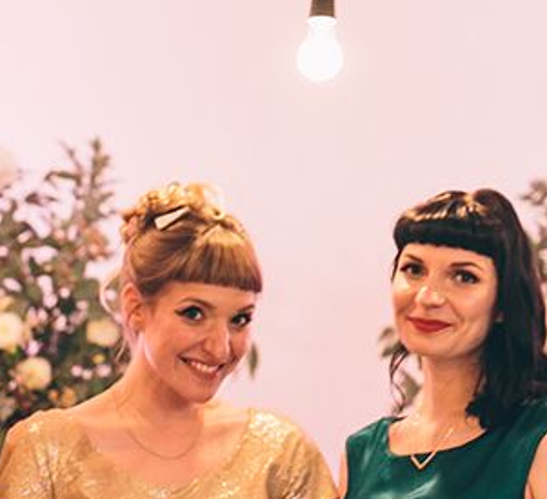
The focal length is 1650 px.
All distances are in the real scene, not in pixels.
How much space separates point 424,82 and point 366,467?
2635mm

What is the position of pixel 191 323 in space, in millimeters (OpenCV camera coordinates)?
(-165, 150, 3320)

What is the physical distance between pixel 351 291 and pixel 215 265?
2.45 m

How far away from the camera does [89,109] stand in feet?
19.3

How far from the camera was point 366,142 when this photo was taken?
5.79m

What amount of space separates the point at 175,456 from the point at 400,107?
2.67 m

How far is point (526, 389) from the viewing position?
3258mm

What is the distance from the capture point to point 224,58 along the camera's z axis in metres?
5.87

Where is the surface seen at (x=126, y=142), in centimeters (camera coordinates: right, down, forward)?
(-52, -38, 585)

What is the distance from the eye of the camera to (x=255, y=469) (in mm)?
3372

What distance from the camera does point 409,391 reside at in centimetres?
430

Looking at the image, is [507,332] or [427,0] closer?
[507,332]

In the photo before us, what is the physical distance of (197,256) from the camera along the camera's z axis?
10.9ft

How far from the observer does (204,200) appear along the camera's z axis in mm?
3387

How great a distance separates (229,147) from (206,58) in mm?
331

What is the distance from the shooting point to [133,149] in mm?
5846

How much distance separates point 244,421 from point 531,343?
627 mm

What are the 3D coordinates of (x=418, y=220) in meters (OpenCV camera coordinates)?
(0.29, -0.06, 3.35)

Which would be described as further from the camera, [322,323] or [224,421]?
[322,323]

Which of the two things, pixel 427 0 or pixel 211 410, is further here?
pixel 427 0

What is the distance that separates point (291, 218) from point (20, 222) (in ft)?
5.12
